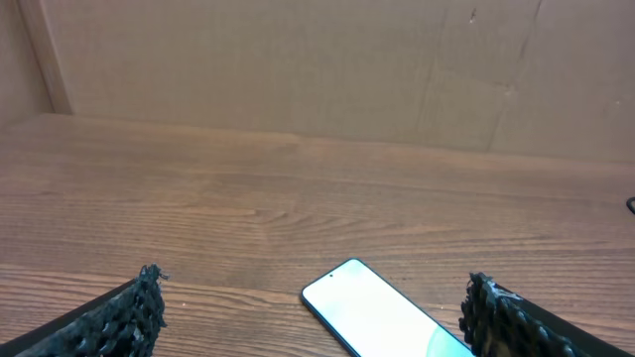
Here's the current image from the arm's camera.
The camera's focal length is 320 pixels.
### pointing at the phone: required horizontal and vertical move
right: 0.052 m, down: 0.159 m

### The phone: still ahead of the fingertips after they advance 0.05 m in the direction they face? Reply YES or NO.
YES

